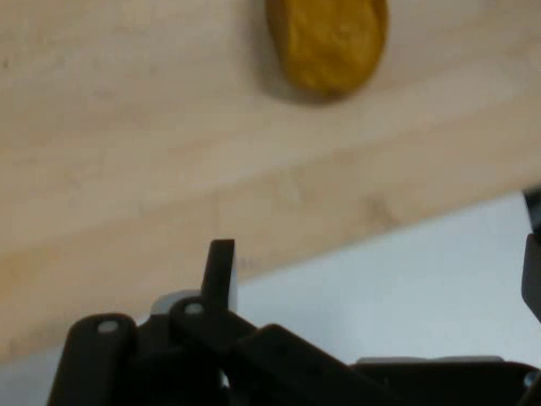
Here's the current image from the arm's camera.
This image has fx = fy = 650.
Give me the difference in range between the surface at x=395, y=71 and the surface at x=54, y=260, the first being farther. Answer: roughly 1.8 inches
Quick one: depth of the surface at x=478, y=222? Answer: roughly 12.4 inches
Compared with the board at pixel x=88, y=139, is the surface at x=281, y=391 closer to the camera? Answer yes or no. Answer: yes
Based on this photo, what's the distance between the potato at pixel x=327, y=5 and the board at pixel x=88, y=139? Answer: roughly 5.1 inches
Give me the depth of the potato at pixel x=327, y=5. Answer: roughly 12.0 inches
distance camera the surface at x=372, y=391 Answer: roughly 3.9 inches
